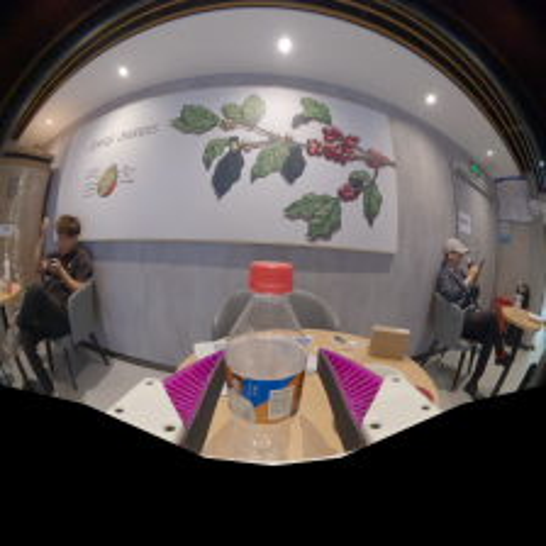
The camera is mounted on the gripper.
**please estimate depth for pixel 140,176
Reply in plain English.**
Measured from the camera, pixel 140,176 is 1.16 m away.

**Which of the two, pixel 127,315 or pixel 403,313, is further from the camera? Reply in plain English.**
Between pixel 127,315 and pixel 403,313, the one lying at greater depth is pixel 403,313.

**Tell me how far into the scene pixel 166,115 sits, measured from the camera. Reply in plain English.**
From the look of it, pixel 166,115 is 1.10 m from the camera.

